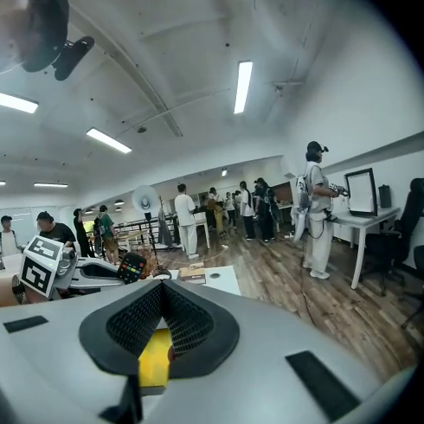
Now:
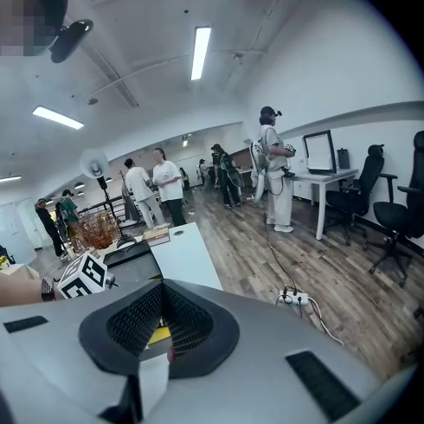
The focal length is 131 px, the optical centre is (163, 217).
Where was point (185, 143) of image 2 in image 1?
[224, 173]
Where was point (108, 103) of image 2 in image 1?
[155, 132]
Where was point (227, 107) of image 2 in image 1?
[268, 140]
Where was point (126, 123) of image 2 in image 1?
[170, 151]
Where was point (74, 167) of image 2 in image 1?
[119, 186]
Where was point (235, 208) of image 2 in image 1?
[272, 245]
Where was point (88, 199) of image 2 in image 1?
[125, 216]
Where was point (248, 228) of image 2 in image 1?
[283, 271]
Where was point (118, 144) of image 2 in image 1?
[160, 170]
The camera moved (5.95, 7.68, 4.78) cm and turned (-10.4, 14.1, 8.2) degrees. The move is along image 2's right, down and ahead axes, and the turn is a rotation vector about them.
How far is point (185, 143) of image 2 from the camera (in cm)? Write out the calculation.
Same point in image 1: (224, 173)
Lens distortion: too large to triangulate
Depth ≈ 571.5 cm
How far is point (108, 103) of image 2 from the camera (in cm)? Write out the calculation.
Same point in image 1: (155, 132)
Lens distortion: too large to triangulate
Depth ≈ 267.3 cm
